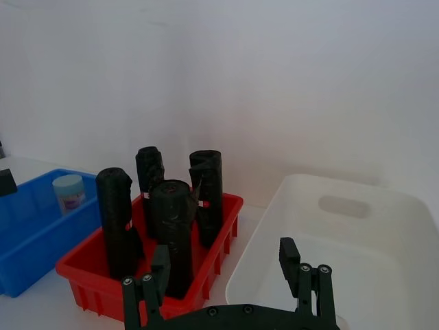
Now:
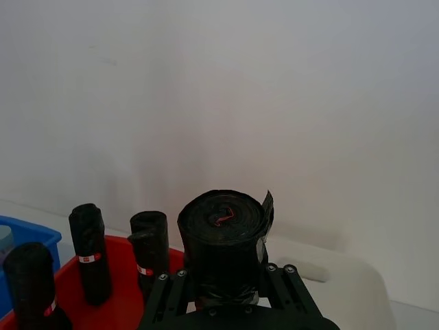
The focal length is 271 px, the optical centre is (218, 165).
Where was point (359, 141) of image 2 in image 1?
[397, 83]
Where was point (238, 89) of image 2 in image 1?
[280, 42]
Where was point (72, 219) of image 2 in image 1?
[138, 158]
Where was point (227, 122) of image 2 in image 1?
[269, 75]
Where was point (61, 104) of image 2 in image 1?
[116, 71]
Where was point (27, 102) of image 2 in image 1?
[86, 72]
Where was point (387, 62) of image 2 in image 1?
out of view
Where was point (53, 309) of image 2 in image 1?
[130, 226]
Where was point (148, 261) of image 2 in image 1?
[205, 193]
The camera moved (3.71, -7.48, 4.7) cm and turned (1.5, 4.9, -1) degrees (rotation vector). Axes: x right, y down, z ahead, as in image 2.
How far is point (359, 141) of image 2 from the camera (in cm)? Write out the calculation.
Match in image 1: (397, 83)
Lens distortion: small
Corrected for the turn = (397, 83) rotated by (-1.5, -4.9, 1) degrees = (366, 97)
Disparity in y = 97 - 141 = -44 px
Pixels from centre = 97 - 165 = -68 px
Depth = (focal length * move down - pixels from centre * move ahead) / disparity = (271 * (-7.48) - (-68) * 4.7) / (-44) = (-2027.08 - (-319.6)) / (-44) = -1707.48 / (-44) = 38.8 cm
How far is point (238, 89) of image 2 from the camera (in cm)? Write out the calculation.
Match in image 1: (280, 42)
Lens distortion: small
Corrected for the turn = (280, 42) rotated by (-1.5, -4.9, 1) degrees = (257, 53)
Disparity in y = 53 - 89 = -36 px
Pixels from centre = 53 - 165 = -112 px
Depth = (focal length * move down - pixels from centre * move ahead) / disparity = (271 * (-7.48) - (-112) * 4.7) / (-36) = (-2027.08 - (-526.4)) / (-36) = -1500.68 / (-36) = 41.7 cm
